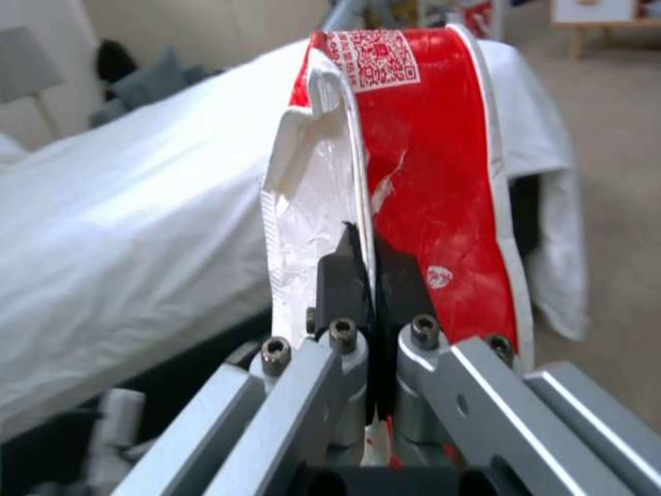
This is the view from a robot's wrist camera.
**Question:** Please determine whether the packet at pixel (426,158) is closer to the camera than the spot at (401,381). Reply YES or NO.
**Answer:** NO

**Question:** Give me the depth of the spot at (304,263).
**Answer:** About 160 mm from the camera.

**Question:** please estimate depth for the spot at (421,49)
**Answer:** 162 mm from the camera.

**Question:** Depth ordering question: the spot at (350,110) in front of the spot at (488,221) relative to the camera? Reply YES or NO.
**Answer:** YES

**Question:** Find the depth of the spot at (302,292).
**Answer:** It's roughly 159 mm from the lens.

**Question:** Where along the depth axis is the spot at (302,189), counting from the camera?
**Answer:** That's 162 mm.

